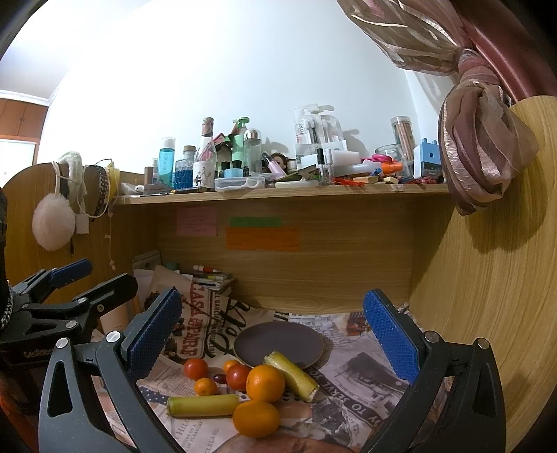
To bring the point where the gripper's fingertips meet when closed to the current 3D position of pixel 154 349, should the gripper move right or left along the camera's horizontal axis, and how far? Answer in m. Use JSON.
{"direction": "left", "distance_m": 0.051}

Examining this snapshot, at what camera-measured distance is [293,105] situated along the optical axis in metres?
0.542

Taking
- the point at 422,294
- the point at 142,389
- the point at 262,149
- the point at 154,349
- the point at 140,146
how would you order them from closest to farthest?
the point at 154,349
the point at 142,389
the point at 422,294
the point at 262,149
the point at 140,146

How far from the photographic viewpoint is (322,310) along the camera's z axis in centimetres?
55.9

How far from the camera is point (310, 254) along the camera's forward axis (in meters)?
0.556

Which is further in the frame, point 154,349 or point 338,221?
point 338,221

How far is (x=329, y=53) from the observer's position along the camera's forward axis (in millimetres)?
493

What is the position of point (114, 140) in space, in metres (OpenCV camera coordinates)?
(-0.709, -0.405, 0.706)

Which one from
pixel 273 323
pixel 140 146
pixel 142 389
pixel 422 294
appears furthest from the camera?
pixel 140 146

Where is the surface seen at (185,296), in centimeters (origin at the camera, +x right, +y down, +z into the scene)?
(-22.3, 16.7, 49.8)

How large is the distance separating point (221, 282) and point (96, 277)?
1.105 ft

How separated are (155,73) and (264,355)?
3.561 feet

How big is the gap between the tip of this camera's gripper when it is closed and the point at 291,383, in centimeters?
25.8

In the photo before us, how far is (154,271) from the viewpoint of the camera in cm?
53.4

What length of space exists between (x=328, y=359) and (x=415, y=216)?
0.410 metres

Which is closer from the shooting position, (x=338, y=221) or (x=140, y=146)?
(x=338, y=221)

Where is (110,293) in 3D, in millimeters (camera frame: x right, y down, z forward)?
(-104, 40, 105)

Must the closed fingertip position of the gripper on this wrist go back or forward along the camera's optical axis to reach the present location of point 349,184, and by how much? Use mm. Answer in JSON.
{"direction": "forward", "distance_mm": 183}

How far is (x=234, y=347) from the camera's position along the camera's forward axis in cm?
40.3

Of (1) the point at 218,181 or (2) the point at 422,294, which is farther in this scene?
(2) the point at 422,294

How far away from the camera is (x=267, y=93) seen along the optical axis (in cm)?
55.4

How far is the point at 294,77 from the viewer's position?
1.739ft

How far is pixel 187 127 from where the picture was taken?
619 millimetres

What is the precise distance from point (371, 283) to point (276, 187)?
379mm

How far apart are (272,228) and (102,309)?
0.493 m

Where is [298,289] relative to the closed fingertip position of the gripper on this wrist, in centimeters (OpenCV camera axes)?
(7.1, 12.4, 44.2)

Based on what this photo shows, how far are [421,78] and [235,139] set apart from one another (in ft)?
1.786
